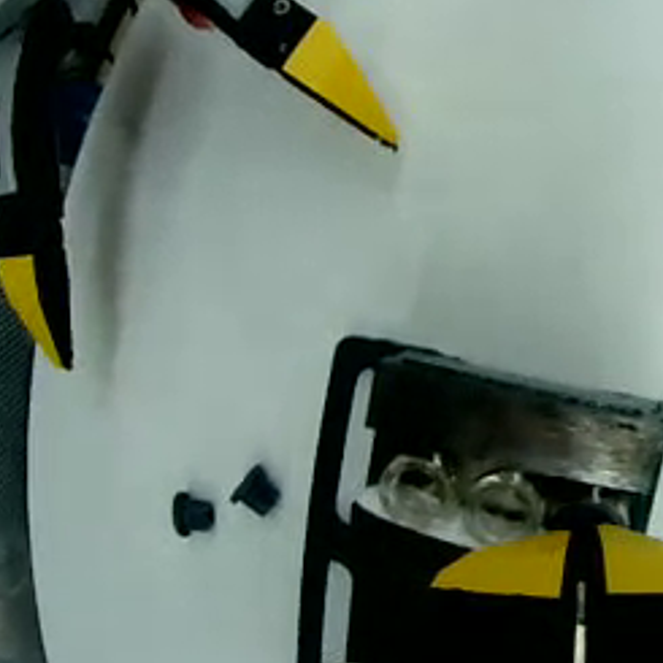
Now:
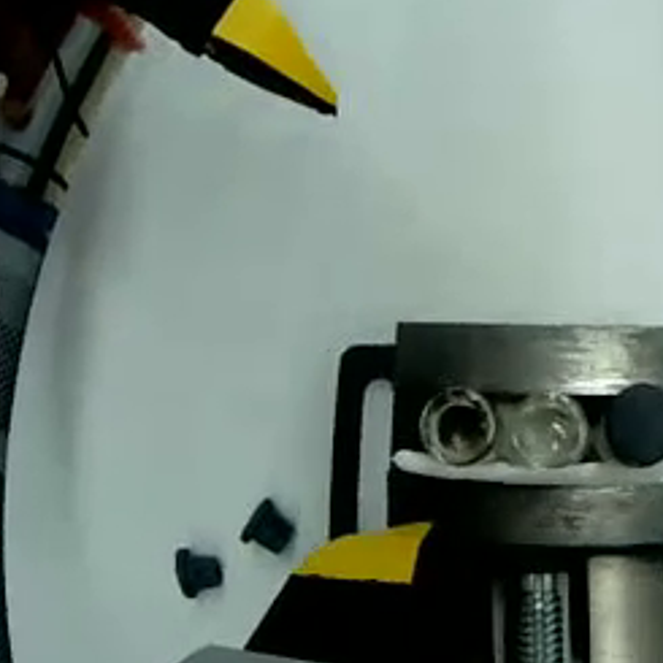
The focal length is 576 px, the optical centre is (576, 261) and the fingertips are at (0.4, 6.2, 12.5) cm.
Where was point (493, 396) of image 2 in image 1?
[460, 464]
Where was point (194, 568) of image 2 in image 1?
[189, 511]
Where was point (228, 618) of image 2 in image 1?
[217, 563]
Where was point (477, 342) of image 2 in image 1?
[461, 405]
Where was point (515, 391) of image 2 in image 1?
[485, 459]
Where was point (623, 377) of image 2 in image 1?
[593, 466]
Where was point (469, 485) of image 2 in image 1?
[416, 536]
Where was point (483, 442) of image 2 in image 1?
[439, 501]
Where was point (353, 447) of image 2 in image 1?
[340, 430]
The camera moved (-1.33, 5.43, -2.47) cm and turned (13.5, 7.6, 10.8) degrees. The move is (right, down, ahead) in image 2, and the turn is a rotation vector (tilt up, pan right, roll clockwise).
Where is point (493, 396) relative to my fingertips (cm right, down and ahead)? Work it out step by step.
Same point in image 1: (460, 464)
Lens distortion: significant, but it mostly cancels in the depth
Without the rotation = (460, 464) rotated by (-13.5, -7.6, -10.8) degrees = (419, 674)
Parallax in y = 674 - 396 = 278 px
Pixels from centre = 674 - 261 = 413 px
Depth = (focal length · move down - pixels from centre · move ahead) / parallax = (576 · 5.43 - 413 · (-2.47)) / 278 = (3127.68 - (-1020.11)) / 278 = 4147.79 / 278 = 14.9 cm
Right of the camera = (x - centre x) · depth / focal length = (493 - 576) · 14.9 / 576 = -2.1 cm
Down from the camera = (y - centre y) · depth / focal length = (396 - 261) · 14.9 / 576 = 3.5 cm
Offset = (right, down, depth) - fingertips = (-2.1, 3.5, 14.9) - (0.4, 6.2, 12.5) = (-2.5, -2.7, 2.4) cm
Between the fingers? no
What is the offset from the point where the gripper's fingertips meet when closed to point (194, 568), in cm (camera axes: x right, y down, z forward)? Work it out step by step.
Same point in image 1: (189, 511)
Lens distortion: too large to triangulate
Depth by eye ≈ 14.4 cm
Right of the camera ≈ -13.1 cm
Down from the camera ≈ 10.5 cm
Offset = (right, down, depth) - fingertips = (-13.1, 10.5, 14.4) - (0.4, 6.2, 12.5) = (-13.5, 4.3, 1.9) cm
Between the fingers? no
